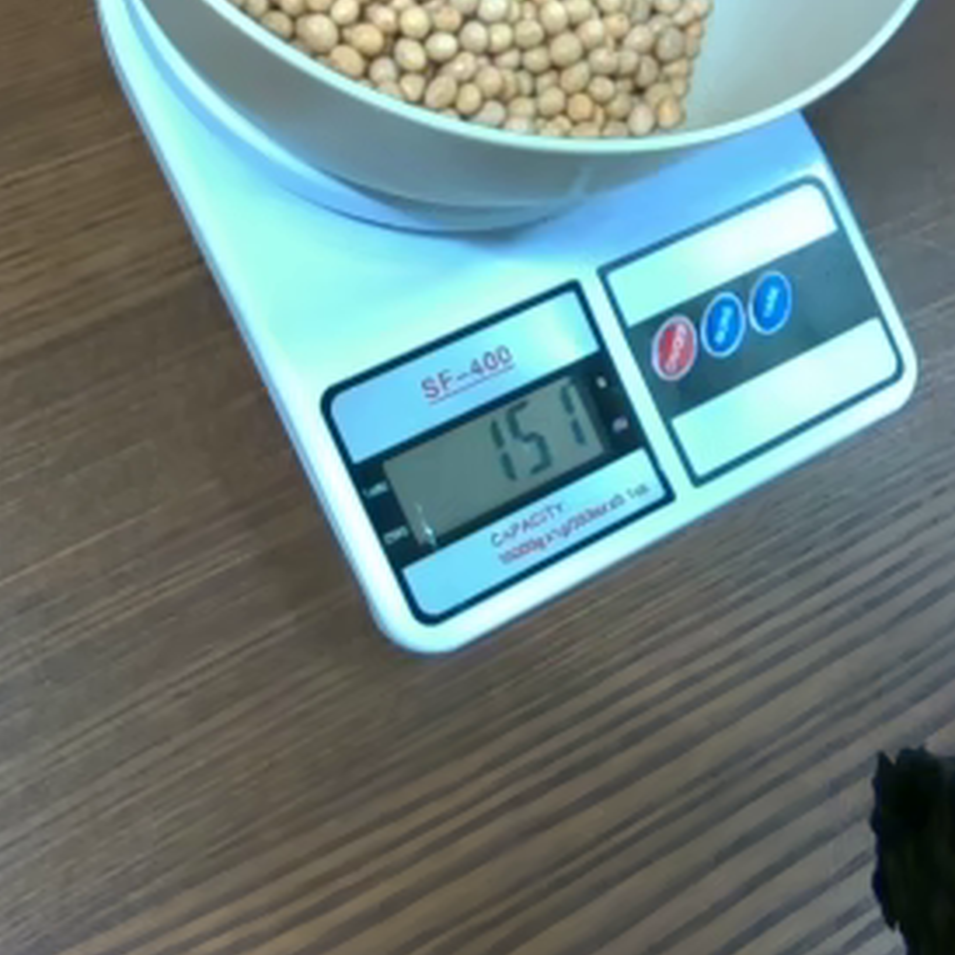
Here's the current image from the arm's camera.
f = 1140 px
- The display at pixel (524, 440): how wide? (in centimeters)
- Around 2.0cm across.
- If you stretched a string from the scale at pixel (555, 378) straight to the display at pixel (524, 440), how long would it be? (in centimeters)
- approx 1.6cm
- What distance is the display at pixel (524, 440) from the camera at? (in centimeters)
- 25.2cm from the camera.
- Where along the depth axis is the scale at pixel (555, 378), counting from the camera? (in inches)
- Roughly 10.0in.
